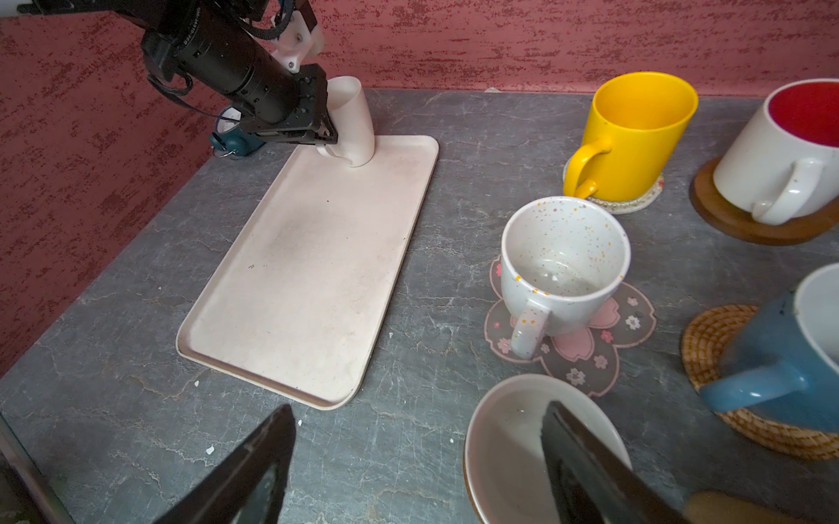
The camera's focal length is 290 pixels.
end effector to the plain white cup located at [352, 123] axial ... 38.9 cm
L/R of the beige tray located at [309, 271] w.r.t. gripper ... Left
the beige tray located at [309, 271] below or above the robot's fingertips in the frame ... Above
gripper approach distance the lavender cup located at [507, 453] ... 5.3 cm
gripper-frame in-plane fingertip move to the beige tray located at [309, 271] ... 13.7 cm to the left, then 10.9 cm down
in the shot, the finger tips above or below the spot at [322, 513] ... Above
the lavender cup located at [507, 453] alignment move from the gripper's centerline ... 6.2 cm to the right, then 10.6 cm down
